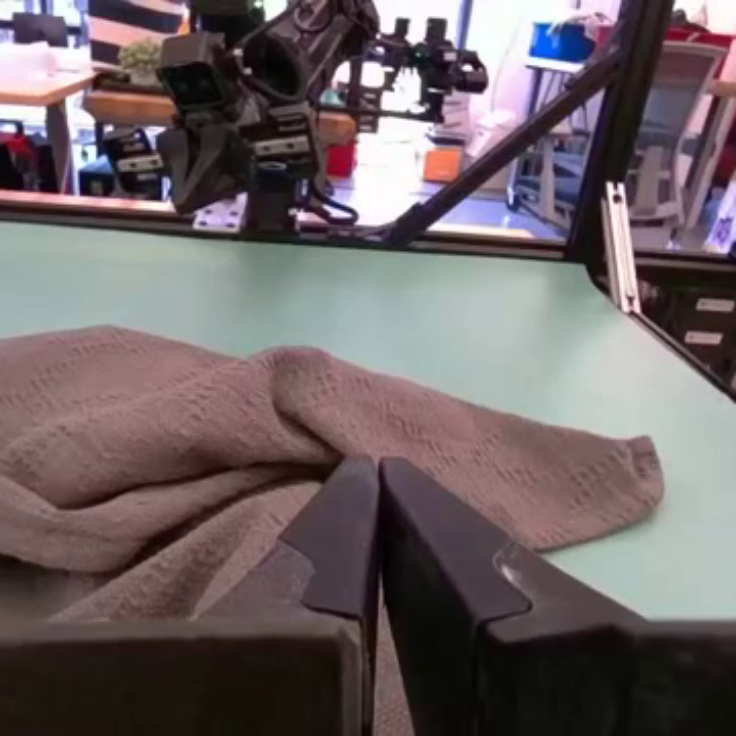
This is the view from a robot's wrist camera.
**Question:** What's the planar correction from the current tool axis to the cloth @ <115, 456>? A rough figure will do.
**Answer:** Left 11 cm, down 9 cm.

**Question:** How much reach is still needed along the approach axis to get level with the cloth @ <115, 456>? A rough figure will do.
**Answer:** Roughly 19 cm.

